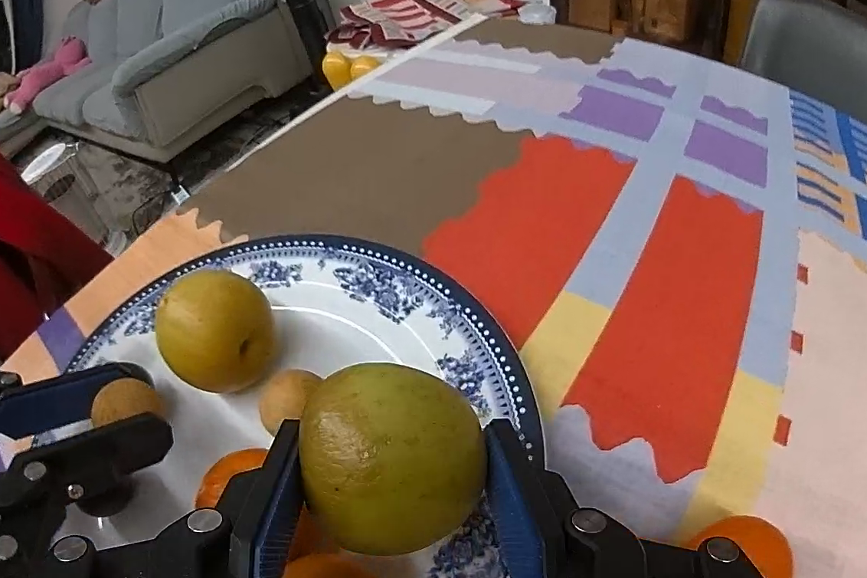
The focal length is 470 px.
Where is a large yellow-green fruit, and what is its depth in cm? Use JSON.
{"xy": [390, 441], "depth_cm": 9.7}
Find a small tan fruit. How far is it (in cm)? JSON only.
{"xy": [283, 397], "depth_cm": 15.5}
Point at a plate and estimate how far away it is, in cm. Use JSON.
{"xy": [348, 300], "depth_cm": 20.3}
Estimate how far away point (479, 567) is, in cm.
12.2
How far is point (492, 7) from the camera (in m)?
1.126
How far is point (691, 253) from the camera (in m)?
0.201
